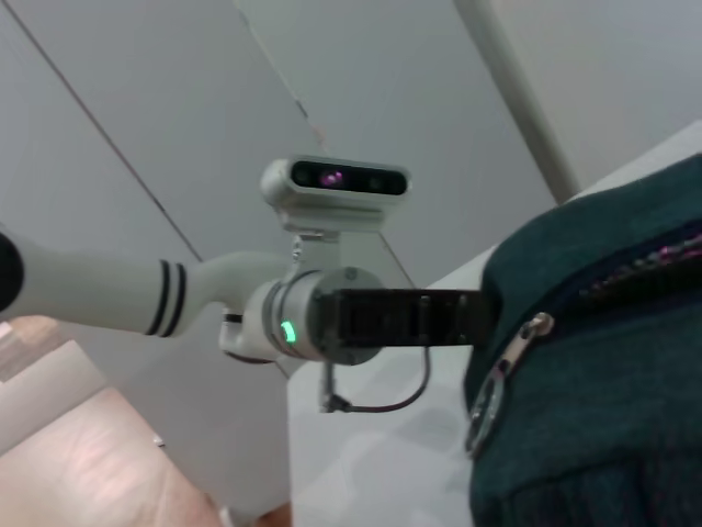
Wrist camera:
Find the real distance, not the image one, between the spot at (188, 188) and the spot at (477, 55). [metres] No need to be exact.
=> Estimated: 0.62 metres.
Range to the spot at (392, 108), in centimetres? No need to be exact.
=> The depth is 130 centimetres.
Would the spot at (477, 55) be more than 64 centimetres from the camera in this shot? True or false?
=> true
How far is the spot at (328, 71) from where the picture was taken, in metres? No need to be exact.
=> About 1.27 metres from the camera.
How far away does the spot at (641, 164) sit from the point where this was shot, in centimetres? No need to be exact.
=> Roughly 77 centimetres.
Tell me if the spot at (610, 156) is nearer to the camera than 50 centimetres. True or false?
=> false
